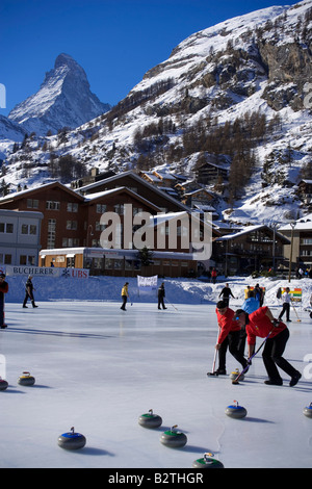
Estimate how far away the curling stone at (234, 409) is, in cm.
596.9
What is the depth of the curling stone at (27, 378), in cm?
742.4
